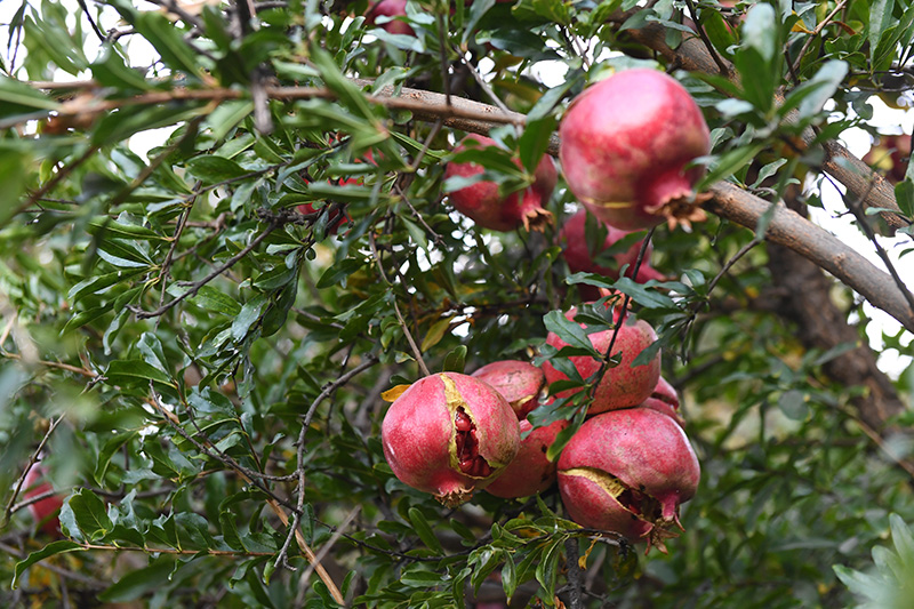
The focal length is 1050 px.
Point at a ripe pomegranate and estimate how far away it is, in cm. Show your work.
Pixel: (634, 149)
Opposite edges: (622, 72), (648, 227)
Span in pixels = √((648 - 622)² + (227 - 72)²) = 157 px
Real span ≈ 8.1 cm
Depth = focal length · real span / span in pixels = 1050 · 8.1 / 157 = 54.2 cm
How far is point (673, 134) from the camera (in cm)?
53.6
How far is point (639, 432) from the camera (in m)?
0.701
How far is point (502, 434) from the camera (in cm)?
67.1
